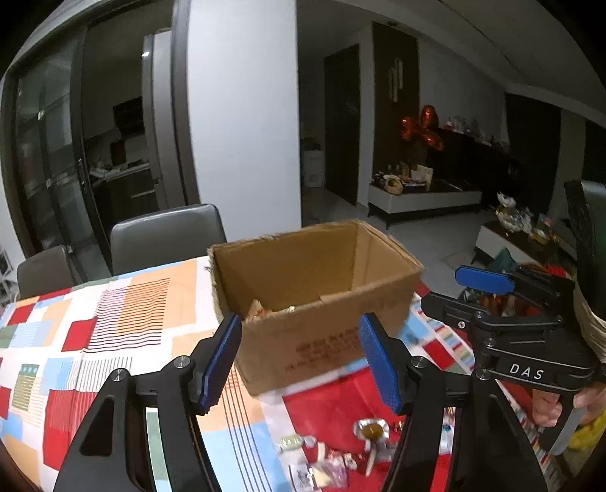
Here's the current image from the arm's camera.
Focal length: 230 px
In this image, the depth of point 384,82 is roughly 179.0 centimetres.
The depth of point 384,316 is 26.3 centimetres.
In this image, the depth of the open cardboard box at 322,265 is roughly 37.7 centimetres.
In this photo, of the silver-wrapped sweet at 373,430 and point 177,390, the one closer to the camera is point 177,390.
From the viewpoint of this photo, point 400,117 is 203.8 centimetres away.
The image puts point 210,314 at a depth of 39.8 centimetres.
